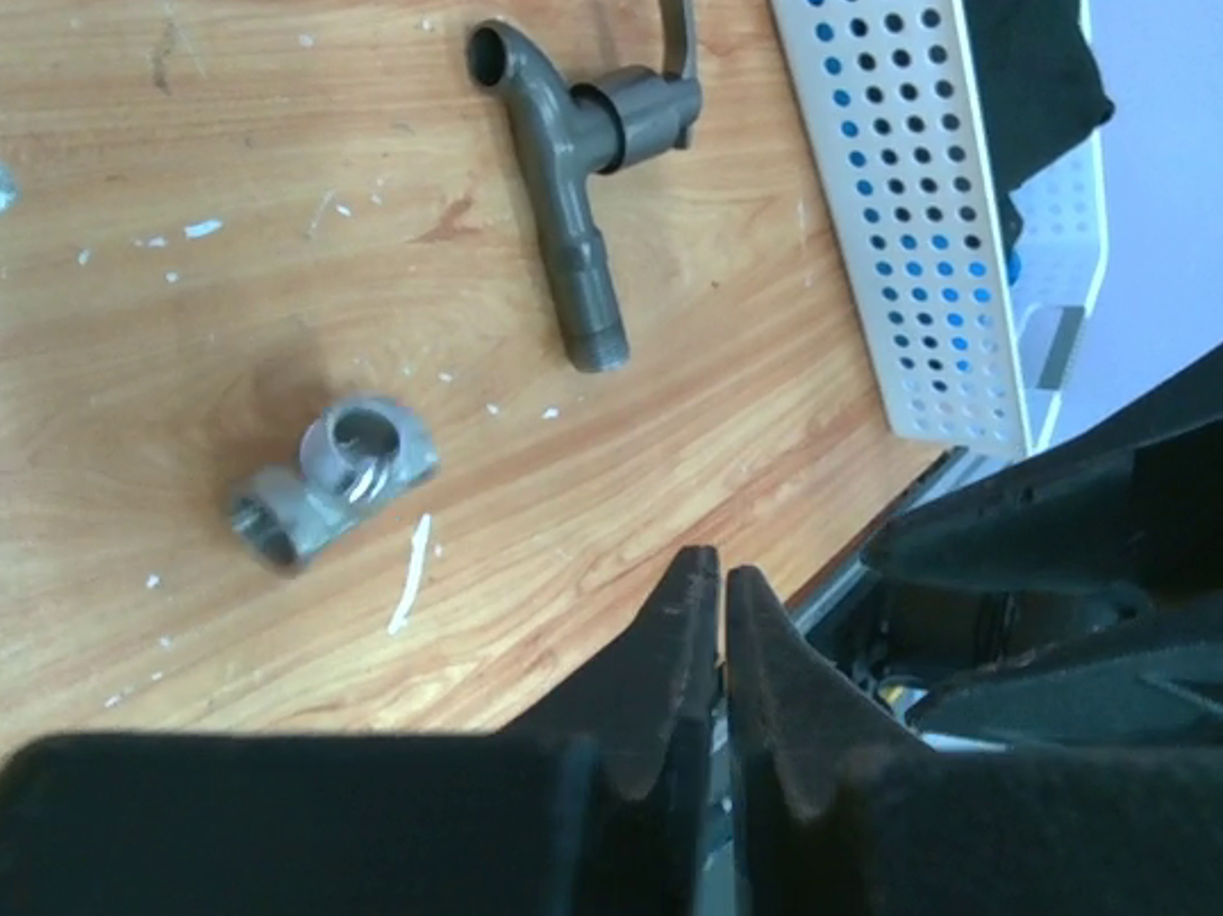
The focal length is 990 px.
What's the distance from my viewpoint to the dull-grey lever faucet? In centimeters, please.

It's 29.2 centimeters away.

What's the distance from my viewpoint to the white perforated basket? In centimeters, please.

It's 48.5 centimeters away.

What's the distance from my viewpoint to the fitting @ (367, 453)? In centimeters, please.

It's 22.4 centimeters away.

narrower than 1 centimeter, the fitting @ (367, 453)? Write 1 for yes and 0 for no.

0

The fitting @ (367, 453) length? In centimeters, please.

Around 4.7 centimeters, longest side.

